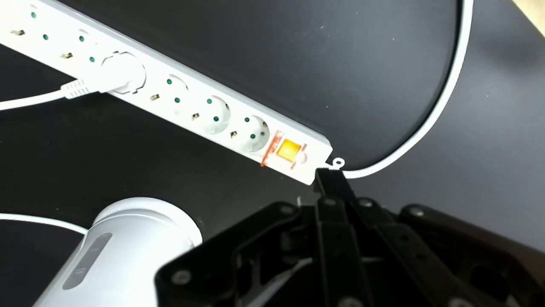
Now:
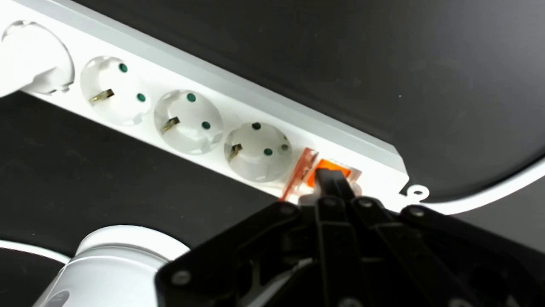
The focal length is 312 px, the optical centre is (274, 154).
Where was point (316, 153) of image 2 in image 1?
[282, 135]
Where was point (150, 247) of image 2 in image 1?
[160, 211]
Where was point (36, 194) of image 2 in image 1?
[70, 173]
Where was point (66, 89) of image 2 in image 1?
[135, 92]
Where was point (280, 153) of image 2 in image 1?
[260, 137]
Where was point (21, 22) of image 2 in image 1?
[117, 51]
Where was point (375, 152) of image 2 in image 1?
[314, 136]
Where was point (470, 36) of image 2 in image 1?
[360, 76]
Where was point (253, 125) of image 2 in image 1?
[244, 119]
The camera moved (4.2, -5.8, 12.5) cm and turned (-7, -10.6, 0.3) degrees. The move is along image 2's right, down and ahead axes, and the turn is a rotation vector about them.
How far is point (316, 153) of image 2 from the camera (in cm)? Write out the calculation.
In image 1: (282, 135)
Lens distortion: small
Without the rotation = (282, 135) rotated by (7, 10.6, -0.3) degrees = (341, 95)
Parallax in y = 95 - 153 = -58 px
Pixels from centre = 95 - 154 = -59 px
Depth = (focal length · move down - pixels from centre · move ahead) / parallax = (312 · (-5.8) - (-59) · 12.5) / (-58) = (-1809.6 - (-737.5)) / (-58) = -1072.1 / (-58) = 18.5 cm
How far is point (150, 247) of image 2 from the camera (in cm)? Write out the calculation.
In image 1: (160, 211)
Lens distortion: small
Without the rotation = (160, 211) rotated by (7, 10.6, -0.3) degrees = (223, 171)
Parallax in y = 171 - 247 = -76 px
Pixels from centre = 171 - 154 = 17 px
Depth = (focal length · move down - pixels from centre · move ahead) / parallax = (312 · (-5.8) - 17 · 12.5) / (-76) = (-1809.6 - 212.5) / (-76) = -2022.1 / (-76) = 26.6 cm
